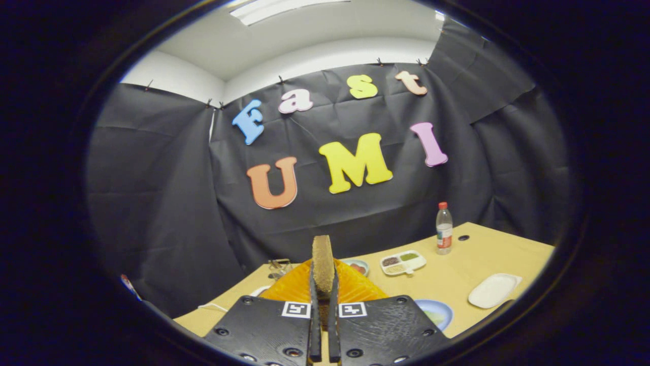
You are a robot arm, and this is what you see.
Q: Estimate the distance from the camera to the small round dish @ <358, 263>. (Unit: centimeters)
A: 60.0
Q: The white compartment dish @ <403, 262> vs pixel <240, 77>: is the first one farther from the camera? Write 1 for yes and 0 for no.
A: 0
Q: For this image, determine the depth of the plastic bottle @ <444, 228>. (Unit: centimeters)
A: 46.2
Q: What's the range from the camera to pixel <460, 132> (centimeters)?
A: 75.1
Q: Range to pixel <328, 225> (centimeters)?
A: 85.7
